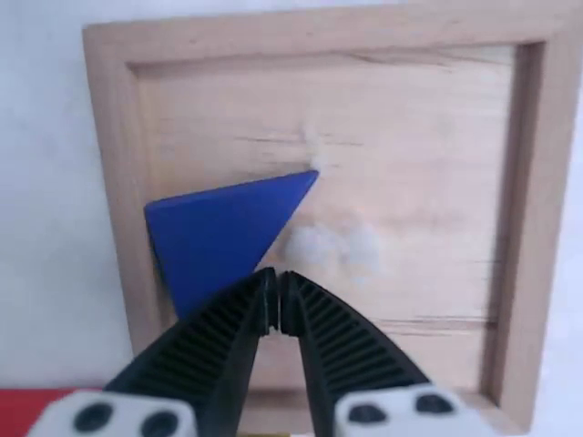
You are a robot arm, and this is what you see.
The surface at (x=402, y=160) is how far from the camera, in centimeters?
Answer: 11.1 cm
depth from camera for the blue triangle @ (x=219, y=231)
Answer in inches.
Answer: 4.7 in
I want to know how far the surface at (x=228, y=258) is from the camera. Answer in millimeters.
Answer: 120 mm
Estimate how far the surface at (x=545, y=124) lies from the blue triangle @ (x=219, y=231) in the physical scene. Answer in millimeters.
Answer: 90 mm
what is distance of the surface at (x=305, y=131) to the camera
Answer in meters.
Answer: 0.112 m
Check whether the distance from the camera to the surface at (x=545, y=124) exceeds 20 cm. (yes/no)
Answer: no
